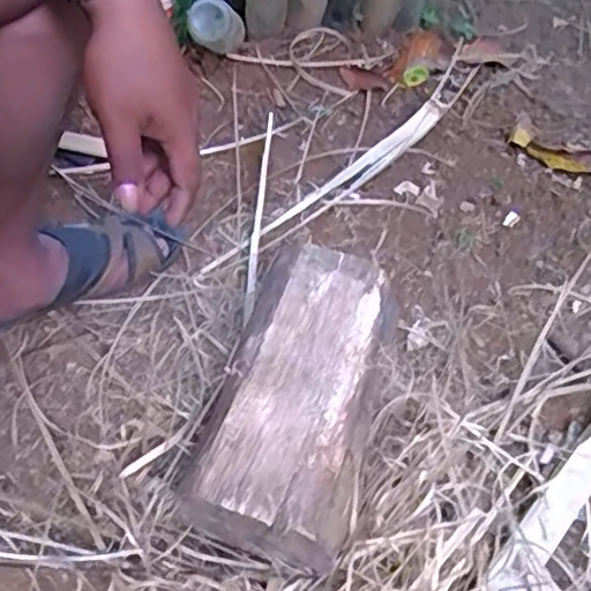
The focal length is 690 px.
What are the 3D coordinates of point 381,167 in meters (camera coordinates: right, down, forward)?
(0.112, -0.167, 0.916)

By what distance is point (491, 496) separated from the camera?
1.944 ft

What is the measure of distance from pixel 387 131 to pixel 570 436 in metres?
0.499

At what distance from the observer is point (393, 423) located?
0.666 m

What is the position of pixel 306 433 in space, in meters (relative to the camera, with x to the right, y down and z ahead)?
(0.008, 0.105, 0.525)

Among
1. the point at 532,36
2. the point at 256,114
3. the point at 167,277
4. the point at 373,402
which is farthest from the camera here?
the point at 532,36

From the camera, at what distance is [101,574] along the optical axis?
1.870ft

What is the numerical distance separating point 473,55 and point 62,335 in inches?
30.59

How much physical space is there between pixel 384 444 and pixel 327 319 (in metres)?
0.148

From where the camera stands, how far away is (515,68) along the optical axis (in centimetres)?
109.8

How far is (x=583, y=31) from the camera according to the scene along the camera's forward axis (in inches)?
47.74

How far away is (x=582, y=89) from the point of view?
1.095m

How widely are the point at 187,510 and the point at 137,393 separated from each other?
17.3 centimetres

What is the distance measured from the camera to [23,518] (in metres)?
0.597

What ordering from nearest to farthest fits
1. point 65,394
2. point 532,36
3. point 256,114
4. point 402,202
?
point 65,394 → point 402,202 → point 256,114 → point 532,36

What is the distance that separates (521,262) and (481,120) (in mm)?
273

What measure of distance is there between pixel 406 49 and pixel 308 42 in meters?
0.154

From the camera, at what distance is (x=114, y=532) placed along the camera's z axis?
572 mm

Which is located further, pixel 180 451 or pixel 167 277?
pixel 167 277

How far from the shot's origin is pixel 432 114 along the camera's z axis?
3.161 ft

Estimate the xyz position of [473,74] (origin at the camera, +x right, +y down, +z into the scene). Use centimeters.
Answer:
(26.8, -33.3, 106.5)

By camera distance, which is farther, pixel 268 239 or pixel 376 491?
pixel 268 239

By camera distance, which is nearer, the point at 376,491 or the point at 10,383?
the point at 376,491
